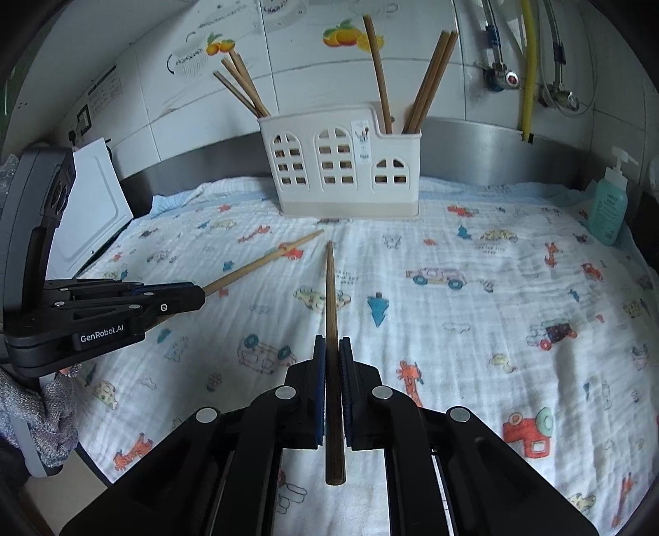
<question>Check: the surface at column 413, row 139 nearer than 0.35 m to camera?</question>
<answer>Yes.</answer>
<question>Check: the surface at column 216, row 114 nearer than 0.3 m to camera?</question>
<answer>No.</answer>
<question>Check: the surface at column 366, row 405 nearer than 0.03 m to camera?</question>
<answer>No.</answer>
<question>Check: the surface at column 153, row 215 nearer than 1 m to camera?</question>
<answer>Yes.</answer>
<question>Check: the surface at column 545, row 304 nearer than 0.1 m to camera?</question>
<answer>No.</answer>
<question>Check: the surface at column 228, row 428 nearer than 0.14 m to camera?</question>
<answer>Yes.</answer>
